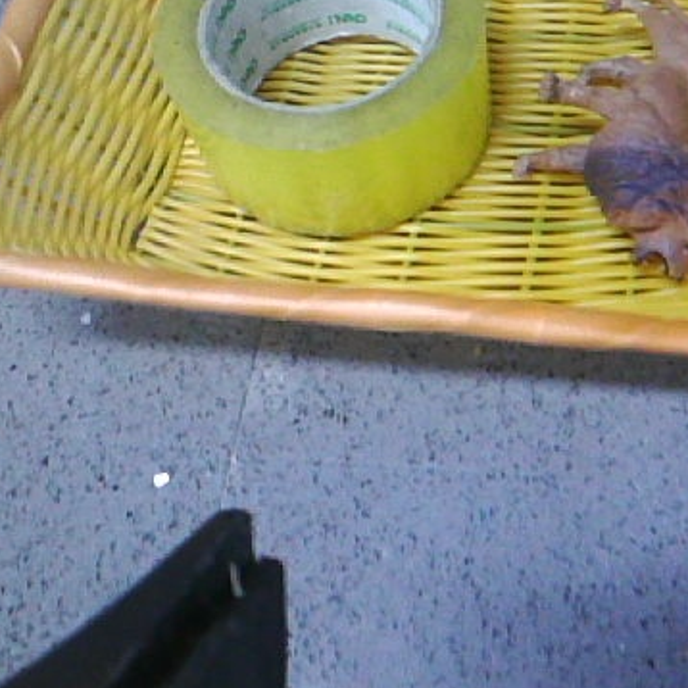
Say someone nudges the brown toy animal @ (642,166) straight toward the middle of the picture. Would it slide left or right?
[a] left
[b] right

[a]

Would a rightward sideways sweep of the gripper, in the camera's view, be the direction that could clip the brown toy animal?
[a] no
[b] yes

[b]

